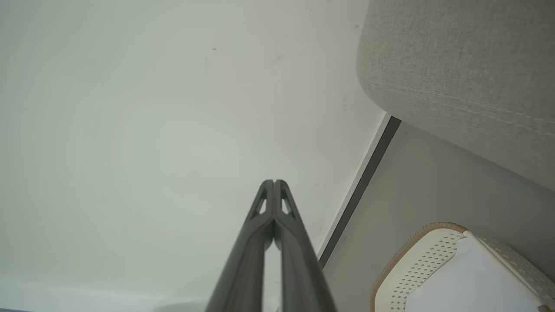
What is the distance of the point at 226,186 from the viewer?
72.9 cm

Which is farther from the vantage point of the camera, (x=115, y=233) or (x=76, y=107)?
(x=115, y=233)

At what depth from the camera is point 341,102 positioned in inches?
24.96

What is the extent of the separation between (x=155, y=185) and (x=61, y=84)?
36.2cm

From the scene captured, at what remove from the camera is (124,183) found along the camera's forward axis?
682 mm

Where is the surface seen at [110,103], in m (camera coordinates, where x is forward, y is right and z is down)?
(0.564, -0.456, -0.188)

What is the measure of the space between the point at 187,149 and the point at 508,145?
676mm

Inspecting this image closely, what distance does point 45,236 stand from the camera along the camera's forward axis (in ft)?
2.442

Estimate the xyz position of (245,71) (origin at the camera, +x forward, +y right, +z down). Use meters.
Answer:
(0.566, -0.084, -0.271)

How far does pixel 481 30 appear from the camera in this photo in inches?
5.90

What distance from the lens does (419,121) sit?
273 mm

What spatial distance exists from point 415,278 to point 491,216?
202 millimetres

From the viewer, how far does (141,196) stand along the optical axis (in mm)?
712

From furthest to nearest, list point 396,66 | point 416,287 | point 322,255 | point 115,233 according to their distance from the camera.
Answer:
1. point 322,255
2. point 115,233
3. point 416,287
4. point 396,66

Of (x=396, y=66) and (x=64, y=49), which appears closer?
(x=396, y=66)

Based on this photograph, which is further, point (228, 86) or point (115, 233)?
point (115, 233)

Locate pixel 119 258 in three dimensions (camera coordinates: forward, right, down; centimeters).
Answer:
(83.5, -64.1, 35.0)

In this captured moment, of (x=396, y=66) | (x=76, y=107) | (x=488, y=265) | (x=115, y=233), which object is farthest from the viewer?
(x=115, y=233)

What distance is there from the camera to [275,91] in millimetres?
599

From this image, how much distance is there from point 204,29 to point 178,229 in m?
0.666

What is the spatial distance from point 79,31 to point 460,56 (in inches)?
29.14

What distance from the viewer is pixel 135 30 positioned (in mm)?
493

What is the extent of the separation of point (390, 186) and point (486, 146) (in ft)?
1.741
